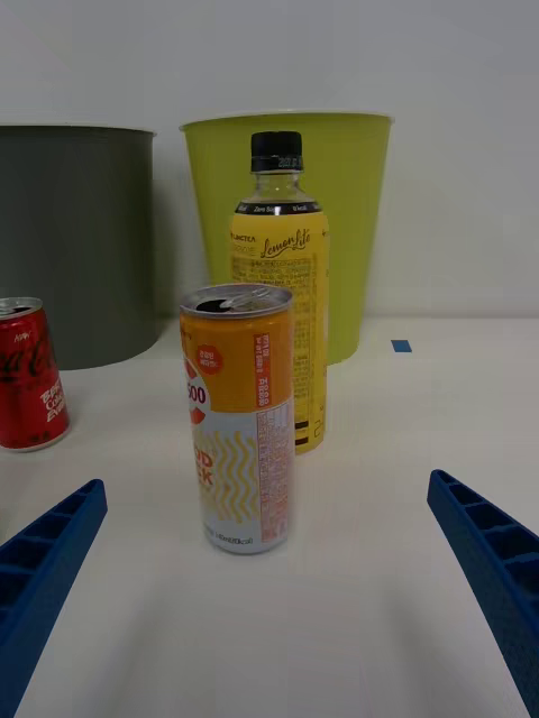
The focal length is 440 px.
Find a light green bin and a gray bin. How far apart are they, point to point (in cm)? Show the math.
Light green bin: pixel (343, 163), depth ≈ 36.1 cm
Gray bin: pixel (78, 222), depth ≈ 39.6 cm
Offset in the image plane ≈ 23.7 cm
Depth offset = 39.6 − 36.1 = 3.5 cm
Distance = √(offset in the image plane² + depth offset²) = √(23.7² + 3.5²) = 24.0 cm
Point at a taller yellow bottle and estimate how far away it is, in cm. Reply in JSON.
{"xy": [280, 232], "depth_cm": 24.7}
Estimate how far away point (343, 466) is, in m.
0.299
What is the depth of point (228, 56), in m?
0.477
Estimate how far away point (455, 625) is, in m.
0.193
